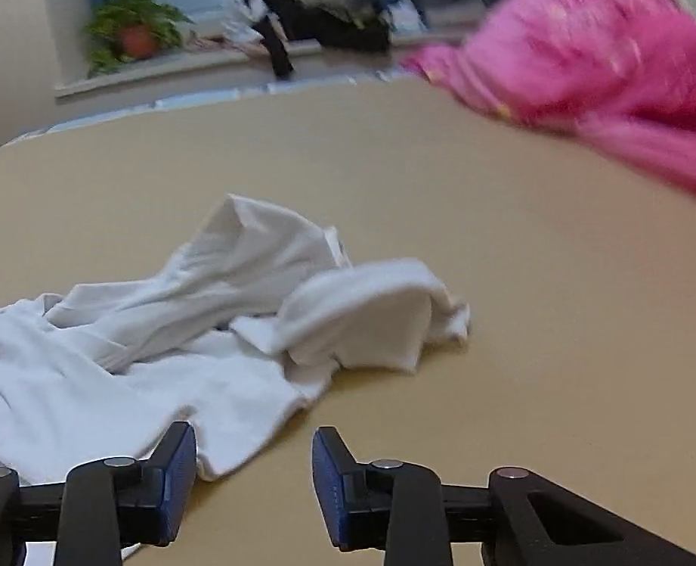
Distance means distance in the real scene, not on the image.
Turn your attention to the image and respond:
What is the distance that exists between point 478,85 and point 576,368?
17.26 inches

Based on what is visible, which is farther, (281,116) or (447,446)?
(281,116)

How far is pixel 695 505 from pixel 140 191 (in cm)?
50.2

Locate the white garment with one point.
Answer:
(108, 357)

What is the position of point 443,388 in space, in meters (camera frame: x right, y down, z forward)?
(0.051, 0.055, 0.296)

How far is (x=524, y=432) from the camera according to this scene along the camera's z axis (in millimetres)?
271

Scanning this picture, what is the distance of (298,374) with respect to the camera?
0.293 meters

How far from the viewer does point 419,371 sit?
30.6 centimetres

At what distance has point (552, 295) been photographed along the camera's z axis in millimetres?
360

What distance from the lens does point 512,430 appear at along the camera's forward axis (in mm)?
273

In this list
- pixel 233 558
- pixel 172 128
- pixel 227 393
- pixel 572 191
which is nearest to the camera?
pixel 233 558

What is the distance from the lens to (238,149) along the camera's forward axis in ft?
1.872

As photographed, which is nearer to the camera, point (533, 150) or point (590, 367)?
point (590, 367)

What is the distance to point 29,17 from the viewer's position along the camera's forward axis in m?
1.838

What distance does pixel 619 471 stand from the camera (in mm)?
248

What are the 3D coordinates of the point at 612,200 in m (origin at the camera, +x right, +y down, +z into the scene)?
(0.239, -0.074, 0.470)

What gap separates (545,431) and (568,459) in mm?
20

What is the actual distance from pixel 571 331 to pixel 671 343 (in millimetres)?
71
